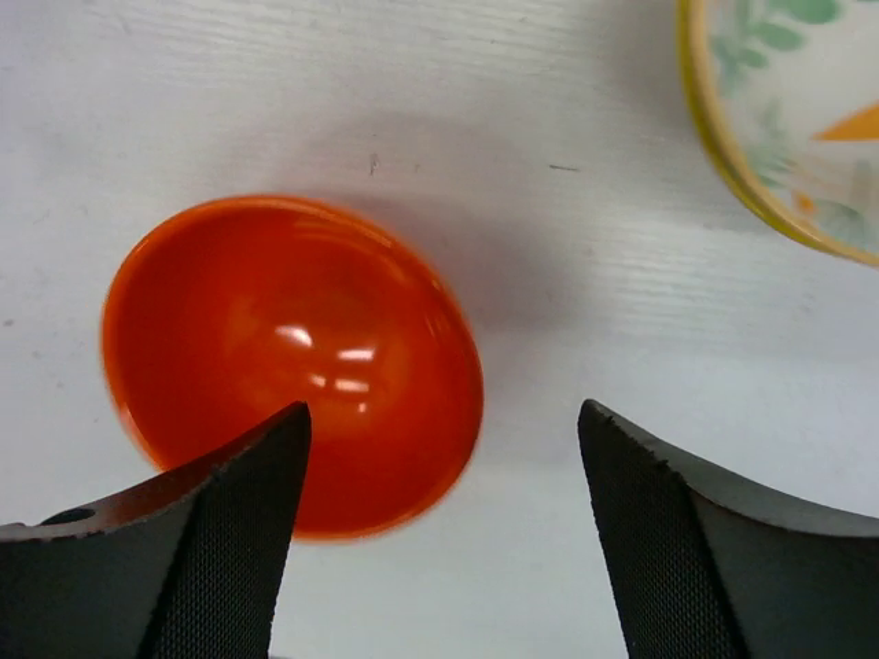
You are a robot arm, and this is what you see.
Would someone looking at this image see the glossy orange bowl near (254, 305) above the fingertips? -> yes
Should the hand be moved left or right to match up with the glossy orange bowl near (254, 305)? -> left
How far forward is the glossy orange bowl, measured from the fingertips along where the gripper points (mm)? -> 34 mm
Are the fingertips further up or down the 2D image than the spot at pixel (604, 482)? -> up
